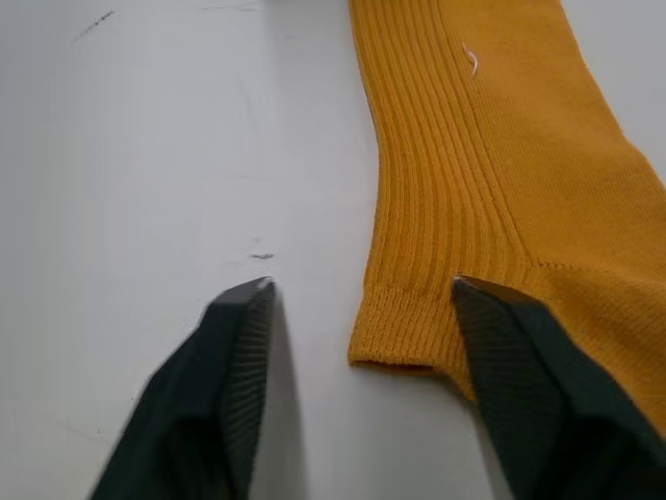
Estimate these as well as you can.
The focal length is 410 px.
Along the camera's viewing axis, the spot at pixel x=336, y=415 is 3.5 inches out.
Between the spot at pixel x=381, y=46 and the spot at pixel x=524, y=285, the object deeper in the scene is the spot at pixel x=381, y=46.
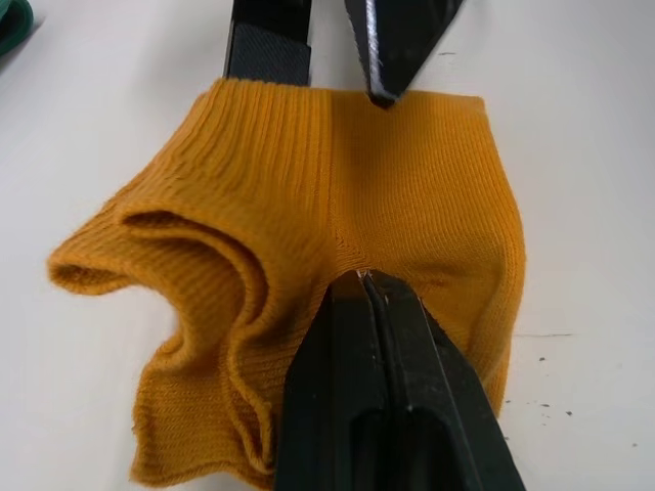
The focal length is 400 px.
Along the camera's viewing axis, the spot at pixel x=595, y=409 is 3.3 inches out.
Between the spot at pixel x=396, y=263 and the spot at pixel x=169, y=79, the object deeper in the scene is the spot at pixel x=169, y=79.
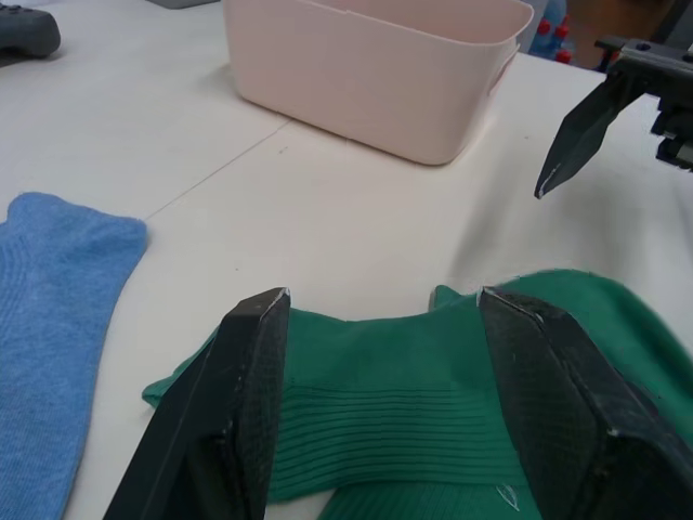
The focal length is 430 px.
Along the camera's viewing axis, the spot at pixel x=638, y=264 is 10.9 inches out.
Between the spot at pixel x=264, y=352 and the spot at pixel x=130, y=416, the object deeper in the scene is the spot at pixel x=130, y=416.
